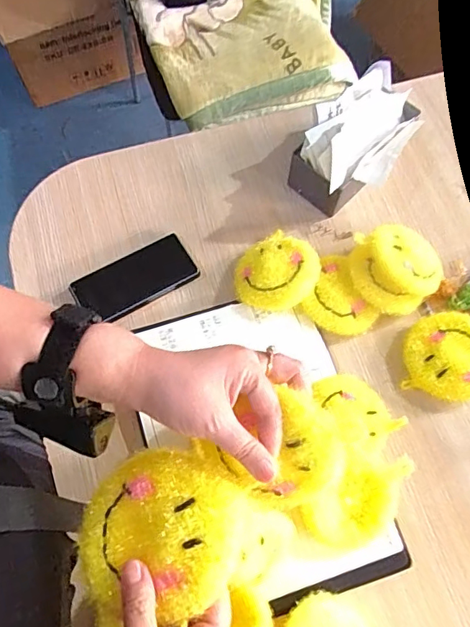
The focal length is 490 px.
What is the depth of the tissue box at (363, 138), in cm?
69.9
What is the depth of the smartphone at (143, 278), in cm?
66.6
